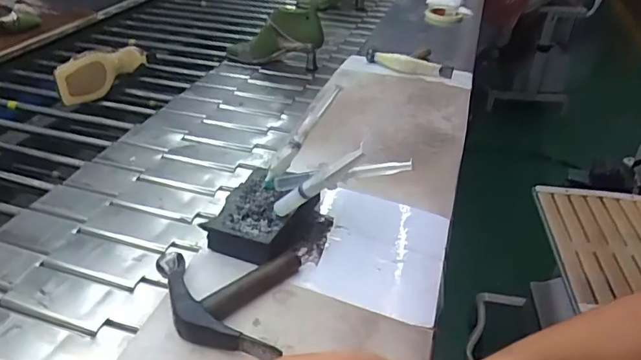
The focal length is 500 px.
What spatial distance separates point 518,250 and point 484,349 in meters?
0.393

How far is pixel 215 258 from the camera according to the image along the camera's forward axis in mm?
519

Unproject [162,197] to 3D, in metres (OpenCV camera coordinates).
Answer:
(-0.219, 0.024, 0.694)

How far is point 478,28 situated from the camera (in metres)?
1.346

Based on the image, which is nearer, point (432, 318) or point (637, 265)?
point (432, 318)

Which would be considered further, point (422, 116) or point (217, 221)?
point (422, 116)

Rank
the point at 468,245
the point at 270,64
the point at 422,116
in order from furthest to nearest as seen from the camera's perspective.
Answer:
1. the point at 468,245
2. the point at 270,64
3. the point at 422,116

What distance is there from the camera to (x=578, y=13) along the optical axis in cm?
231.2

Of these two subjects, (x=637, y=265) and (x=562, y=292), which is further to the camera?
(x=562, y=292)

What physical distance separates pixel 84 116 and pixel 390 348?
2.368 ft

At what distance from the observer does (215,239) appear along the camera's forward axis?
0.515 m

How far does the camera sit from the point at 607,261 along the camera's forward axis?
0.942 m

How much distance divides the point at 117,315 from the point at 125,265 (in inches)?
2.93

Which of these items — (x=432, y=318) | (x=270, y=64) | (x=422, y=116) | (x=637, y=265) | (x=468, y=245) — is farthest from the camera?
(x=468, y=245)

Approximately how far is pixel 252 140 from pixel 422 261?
425mm

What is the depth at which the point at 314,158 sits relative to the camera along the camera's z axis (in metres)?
0.682

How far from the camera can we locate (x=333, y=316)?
466mm

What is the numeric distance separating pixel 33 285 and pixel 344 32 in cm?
100.4

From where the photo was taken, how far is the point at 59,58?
44.28 inches

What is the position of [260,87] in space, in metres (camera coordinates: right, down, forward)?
(-0.122, -0.189, 1.016)

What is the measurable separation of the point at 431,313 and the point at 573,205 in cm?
77.0

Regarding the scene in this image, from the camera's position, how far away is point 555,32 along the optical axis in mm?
2264

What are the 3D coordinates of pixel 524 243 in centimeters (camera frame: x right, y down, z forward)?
(61.5, 19.2, 150.3)
